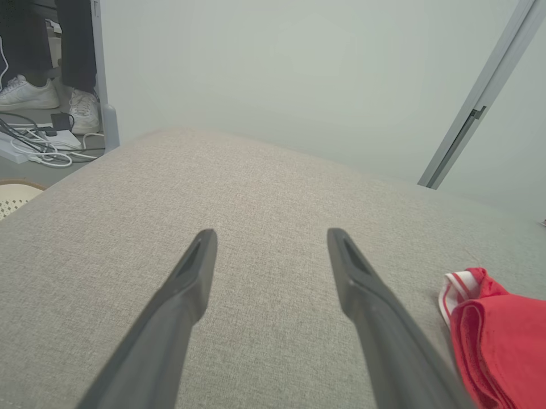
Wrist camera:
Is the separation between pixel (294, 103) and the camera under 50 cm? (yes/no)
no

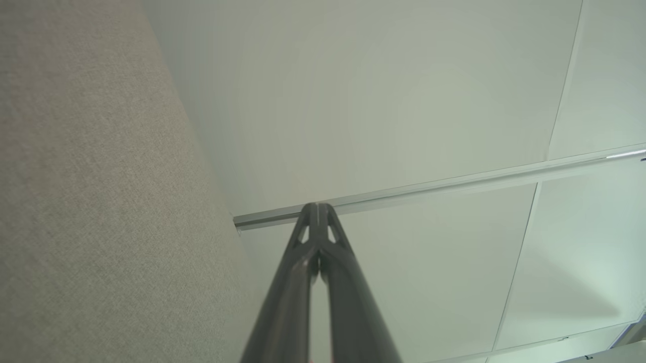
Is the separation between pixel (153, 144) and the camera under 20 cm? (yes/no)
no

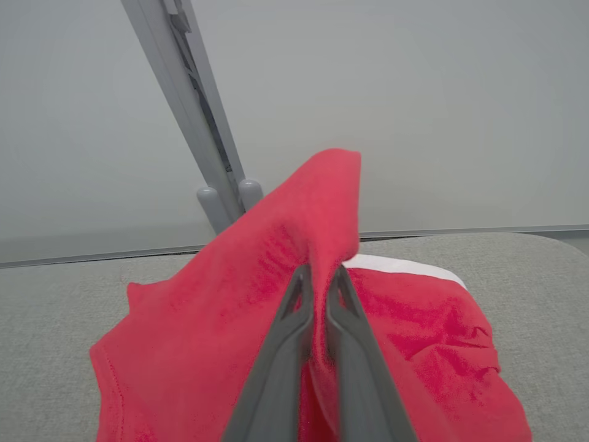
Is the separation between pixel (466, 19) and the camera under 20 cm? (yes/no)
no

